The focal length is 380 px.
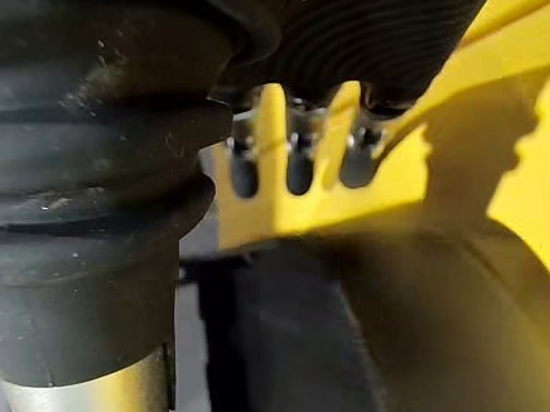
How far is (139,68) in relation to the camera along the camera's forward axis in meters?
0.05

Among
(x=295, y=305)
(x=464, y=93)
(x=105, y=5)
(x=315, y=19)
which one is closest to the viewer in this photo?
(x=105, y=5)

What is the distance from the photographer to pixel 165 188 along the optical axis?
0.197ft

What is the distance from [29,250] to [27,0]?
0.098 feet

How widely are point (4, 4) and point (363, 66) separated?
0.08m

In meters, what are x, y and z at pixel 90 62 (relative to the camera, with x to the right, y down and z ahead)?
(-0.022, -0.017, 0.045)

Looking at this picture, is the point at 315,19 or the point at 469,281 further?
the point at 469,281

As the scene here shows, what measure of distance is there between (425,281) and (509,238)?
5.9cm

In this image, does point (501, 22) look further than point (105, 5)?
Yes

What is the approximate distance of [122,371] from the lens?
0.06m

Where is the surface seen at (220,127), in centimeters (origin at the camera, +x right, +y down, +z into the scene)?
(-1.0, -1.4, 6.7)

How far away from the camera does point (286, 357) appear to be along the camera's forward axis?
0.405 ft

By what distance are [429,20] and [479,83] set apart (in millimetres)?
67

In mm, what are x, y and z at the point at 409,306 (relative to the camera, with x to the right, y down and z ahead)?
(27, 21, 78)

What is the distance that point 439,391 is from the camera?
6.8 centimetres

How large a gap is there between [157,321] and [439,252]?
10.3cm

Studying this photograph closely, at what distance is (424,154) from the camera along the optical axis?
6.29 inches

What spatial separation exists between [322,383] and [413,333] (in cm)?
4.4

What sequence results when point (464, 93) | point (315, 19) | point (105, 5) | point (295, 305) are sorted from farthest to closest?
point (464, 93) → point (295, 305) → point (315, 19) → point (105, 5)

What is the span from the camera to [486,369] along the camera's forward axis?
4.11 inches

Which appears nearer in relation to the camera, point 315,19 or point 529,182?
point 315,19

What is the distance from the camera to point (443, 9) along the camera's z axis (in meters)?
0.08

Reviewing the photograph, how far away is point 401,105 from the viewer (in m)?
0.12
